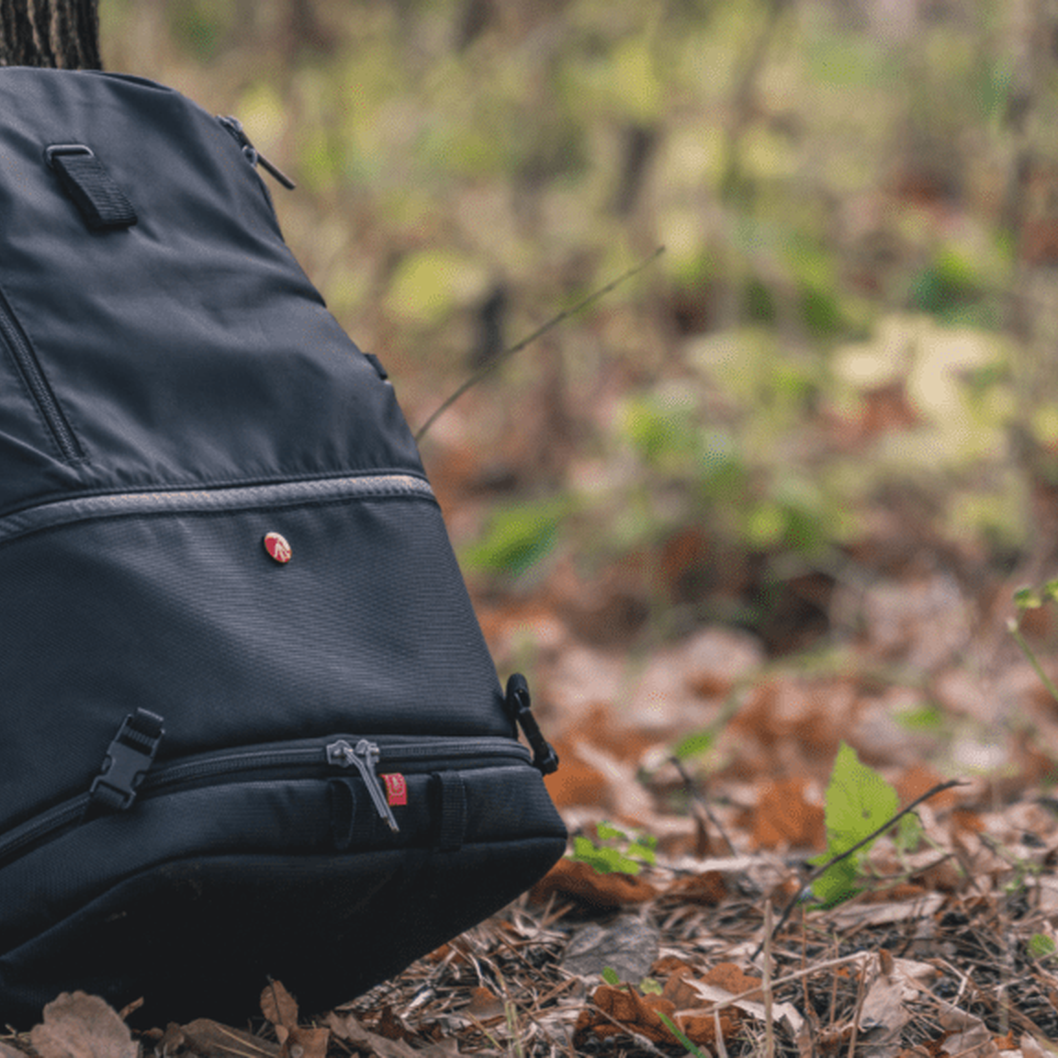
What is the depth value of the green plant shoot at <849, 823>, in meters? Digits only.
0.987
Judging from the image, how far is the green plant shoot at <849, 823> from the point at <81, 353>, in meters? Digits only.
0.446
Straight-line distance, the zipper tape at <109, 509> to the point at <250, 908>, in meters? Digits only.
0.175
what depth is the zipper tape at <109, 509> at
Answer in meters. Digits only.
0.815
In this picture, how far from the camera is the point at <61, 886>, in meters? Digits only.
0.769
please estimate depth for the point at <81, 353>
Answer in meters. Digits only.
0.839
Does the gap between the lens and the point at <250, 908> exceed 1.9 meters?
nope
